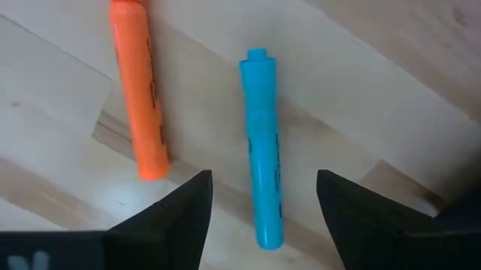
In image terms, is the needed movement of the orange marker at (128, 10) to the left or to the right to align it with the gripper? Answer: Right
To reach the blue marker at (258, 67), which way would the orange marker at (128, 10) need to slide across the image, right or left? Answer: Right
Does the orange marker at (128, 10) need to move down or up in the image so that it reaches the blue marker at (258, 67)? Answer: Down
